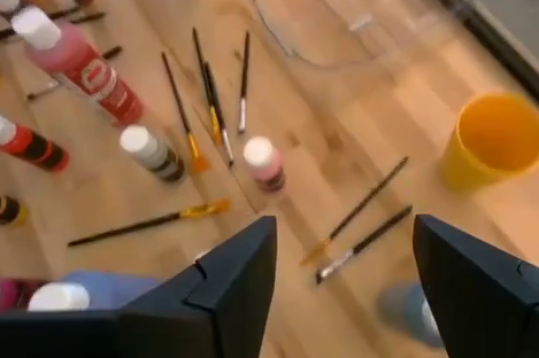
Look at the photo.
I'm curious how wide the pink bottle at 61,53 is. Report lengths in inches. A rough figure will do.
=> roughly 2 inches
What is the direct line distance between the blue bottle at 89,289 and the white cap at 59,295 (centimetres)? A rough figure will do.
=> roughly 2 centimetres
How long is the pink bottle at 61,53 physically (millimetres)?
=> roughly 159 millimetres
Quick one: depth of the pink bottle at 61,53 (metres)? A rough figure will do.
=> roughly 0.33 metres
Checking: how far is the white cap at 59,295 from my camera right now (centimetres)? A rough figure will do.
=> roughly 24 centimetres
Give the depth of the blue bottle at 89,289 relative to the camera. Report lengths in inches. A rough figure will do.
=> roughly 10 inches
